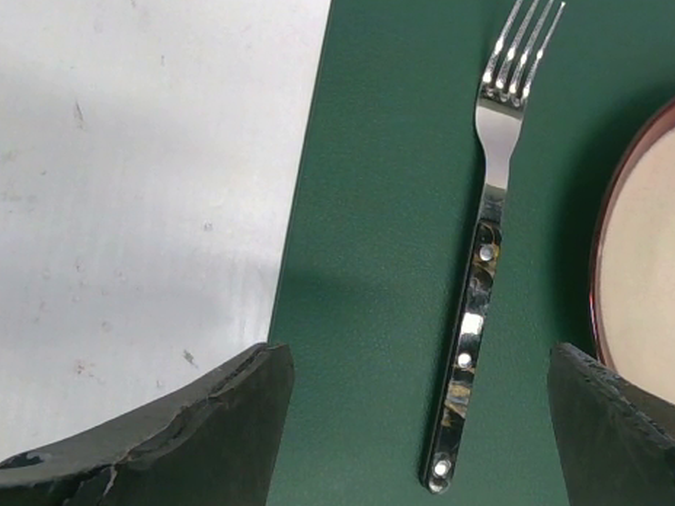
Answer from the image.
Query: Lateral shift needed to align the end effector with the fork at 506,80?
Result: right by 1.5 inches
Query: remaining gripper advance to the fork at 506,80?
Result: 5.8 inches
